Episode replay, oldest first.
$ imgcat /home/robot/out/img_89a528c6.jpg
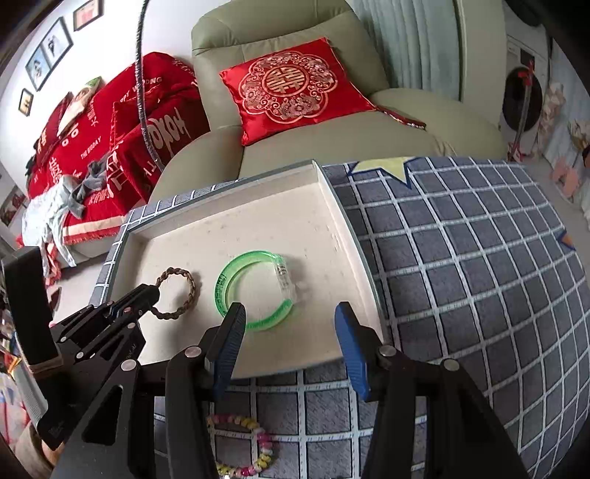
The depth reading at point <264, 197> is two hundred seventy-six millimetres.
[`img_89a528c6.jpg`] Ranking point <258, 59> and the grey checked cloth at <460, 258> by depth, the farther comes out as point <258, 59>.
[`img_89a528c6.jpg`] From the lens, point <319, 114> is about five hundred sixty millimetres away.
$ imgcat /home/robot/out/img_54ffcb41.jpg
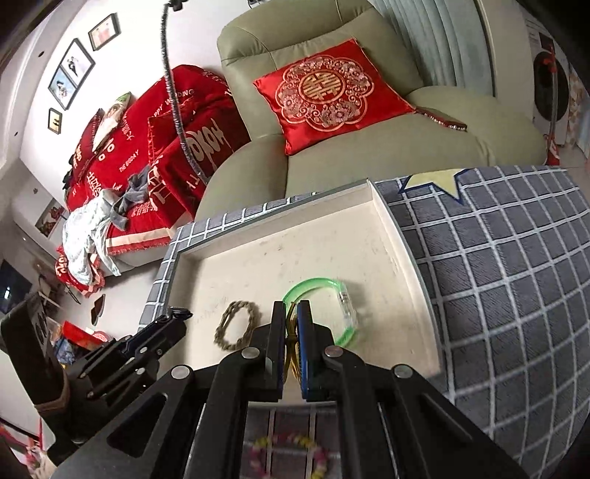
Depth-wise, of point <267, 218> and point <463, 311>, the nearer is point <463, 311>.
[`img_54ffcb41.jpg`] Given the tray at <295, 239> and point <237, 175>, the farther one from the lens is point <237, 175>.
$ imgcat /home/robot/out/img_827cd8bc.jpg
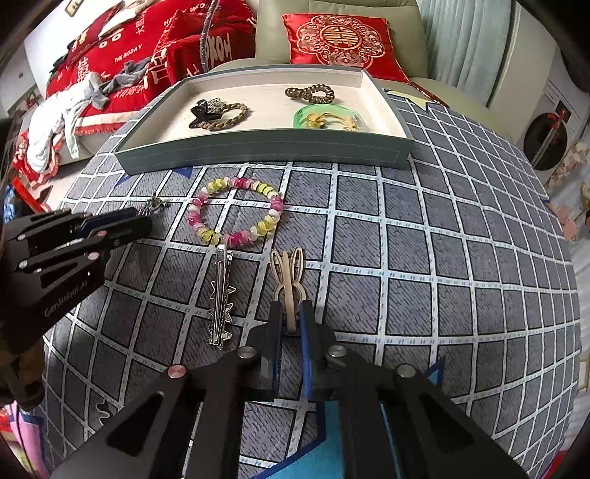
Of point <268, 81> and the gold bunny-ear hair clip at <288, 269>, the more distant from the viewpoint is point <268, 81>.
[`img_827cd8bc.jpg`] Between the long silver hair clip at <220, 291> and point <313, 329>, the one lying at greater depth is the long silver hair clip at <220, 291>.
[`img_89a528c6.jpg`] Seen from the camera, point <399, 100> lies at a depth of five hundred forty-two millimetres.
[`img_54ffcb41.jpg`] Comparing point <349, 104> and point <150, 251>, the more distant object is point <150, 251>.
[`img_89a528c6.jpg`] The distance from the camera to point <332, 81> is five hundred forty-two millimetres.
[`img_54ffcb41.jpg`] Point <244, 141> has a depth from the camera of one thousand one hundred seven millimetres.
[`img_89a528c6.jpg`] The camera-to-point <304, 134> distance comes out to five hundred forty-one millimetres.
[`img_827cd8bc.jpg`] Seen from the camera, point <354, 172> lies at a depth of one hundred eighty millimetres.
